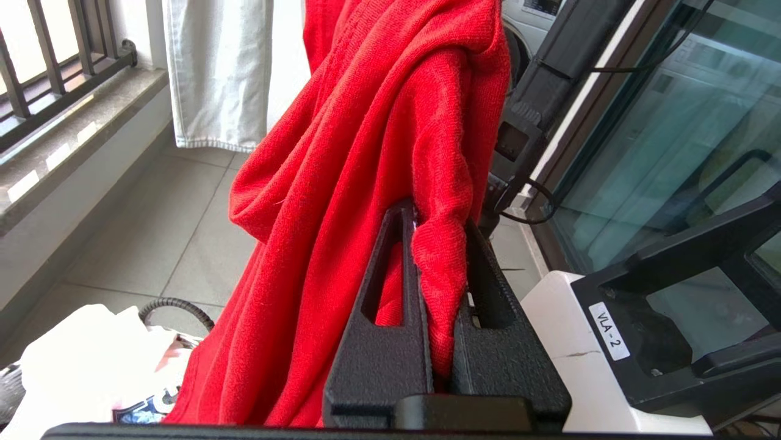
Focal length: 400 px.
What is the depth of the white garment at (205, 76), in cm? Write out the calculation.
True size ≈ 19.8 cm
Endpoints: (169, 76), (270, 76)
Size in pixels = 270 − 169 = 101 px
Distance = focal length × true size / size in pixels = 400 × 19.8 / 101 = 78.4 cm
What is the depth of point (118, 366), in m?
0.540
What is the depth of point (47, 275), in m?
0.950
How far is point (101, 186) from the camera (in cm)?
111.4
